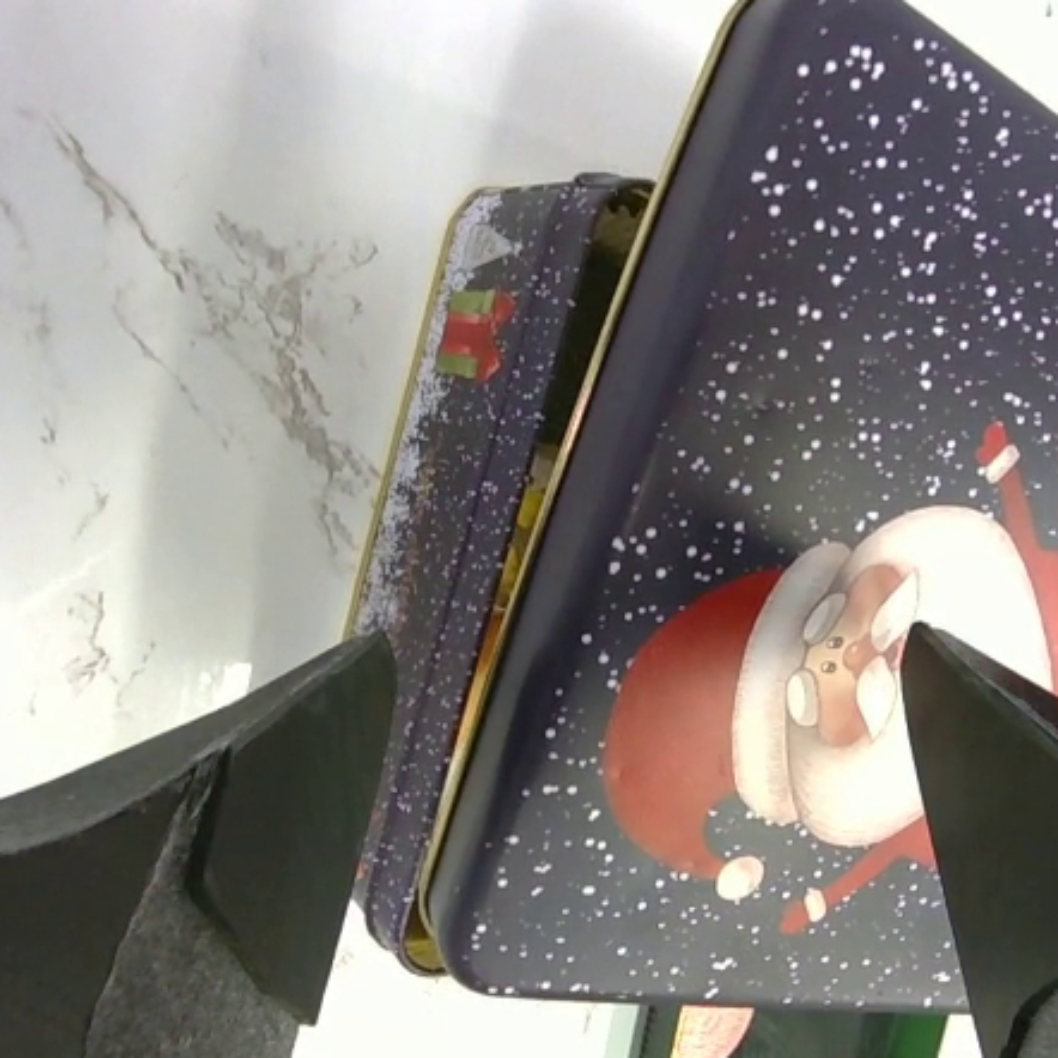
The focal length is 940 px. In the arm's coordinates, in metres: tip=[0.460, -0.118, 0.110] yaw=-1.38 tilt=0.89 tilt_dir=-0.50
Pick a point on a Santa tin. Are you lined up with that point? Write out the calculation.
Santa tin: at (929, 372)
Where the gripper would land if it went straight down: (642, 654)
Gap right in the picture ≈ 0.043 m
Gap up in the picture ≈ 0.044 m
Picture right, in the arm's axes = (cos(yaw), sin(yaw)) = (cos(-1.38), sin(-1.38)) = (0.190, -0.982)
Picture up, in the arm's axes = (-sin(yaw), cos(yaw)) = (0.982, 0.190)
Move = gap right × picture right + gap up × picture up = 0.043 × (0.190, -0.982) + 0.044 × (0.982, 0.190) = (0.051, -0.034) m
New position = tip + move = (0.460, -0.118) + (0.051, -0.034) = (0.511, -0.152) m
Distance to move = √(0.051² + (-0.034)²) = 0.061 m
Lined up (within 0.02 m)? 0.061 ≥ 0.02, so no
